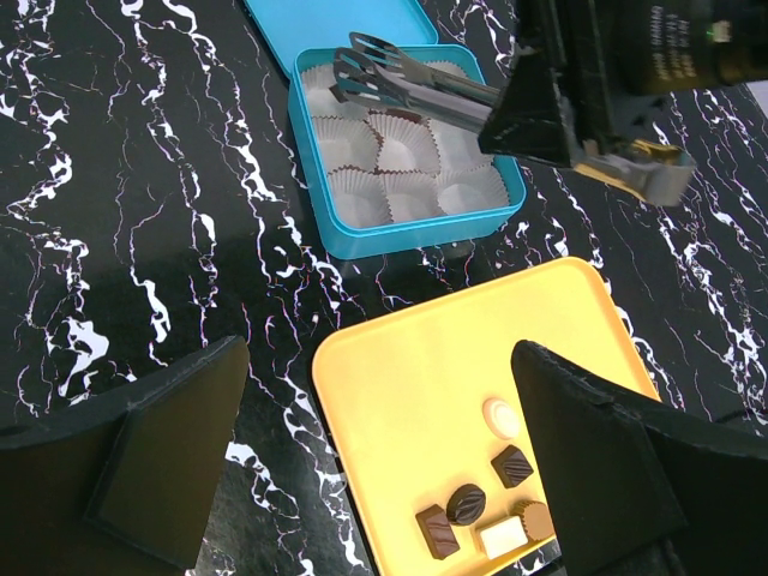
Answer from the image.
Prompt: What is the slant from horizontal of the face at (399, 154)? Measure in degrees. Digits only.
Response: 16

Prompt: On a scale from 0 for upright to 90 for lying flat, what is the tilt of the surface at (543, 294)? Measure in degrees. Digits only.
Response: 89

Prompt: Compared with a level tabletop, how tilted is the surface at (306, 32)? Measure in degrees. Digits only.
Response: 1

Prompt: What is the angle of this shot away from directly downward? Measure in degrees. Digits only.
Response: 23

